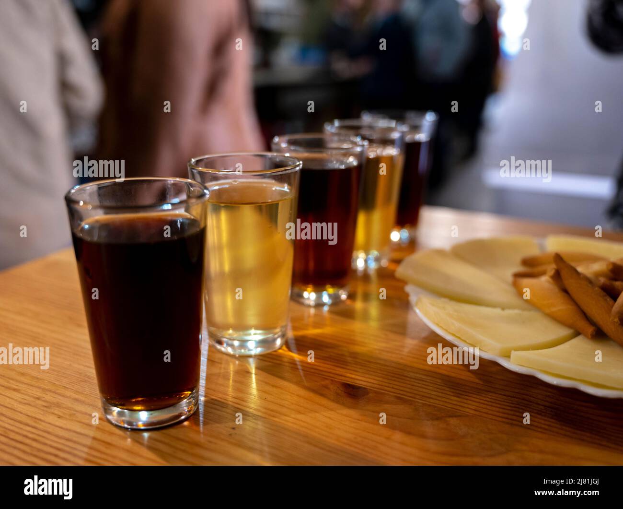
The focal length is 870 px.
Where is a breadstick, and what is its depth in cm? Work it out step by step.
Location: (554, 303)
Endpoints: (515, 278), (595, 333)
Apparent size = √((595 - 515)² + (333 - 278)²) = 97 px
Real size ≈ 4.8 cm
Distance = focal length × real size / apparent size = 870 × 4.8 / 97 = 43.1 cm
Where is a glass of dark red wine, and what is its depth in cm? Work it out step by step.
Location: (143, 294)
Endpoints: (134, 180), (151, 427)
Apparent size = √((151 - 134)² + (427 - 180)²) = 248 px
Real size ≈ 10.4 cm
Distance = focal length × real size / apparent size = 870 × 10.4 / 248 = 36.5 cm
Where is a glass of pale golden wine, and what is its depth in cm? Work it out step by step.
Location: (248, 248)
Endpoints: (248, 155), (248, 355)
Apparent size = 355 - 155 = 200 px
Real size ≈ 9.8 cm
Distance = focal length × real size / apparent size = 870 × 9.8 / 200 = 42.6 cm
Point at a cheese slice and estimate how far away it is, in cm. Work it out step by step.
Location: (495, 325)
Endpoints: (415, 307), (572, 337)
Apparent size = √((572 - 415)² + (337 - 307)²) = 160 px
Real size ≈ 7.7 cm
Distance = focal length × real size / apparent size = 870 × 7.7 / 160 = 41.9 cm
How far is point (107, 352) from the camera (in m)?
0.365
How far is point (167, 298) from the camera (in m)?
0.364
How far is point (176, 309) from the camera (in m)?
0.368
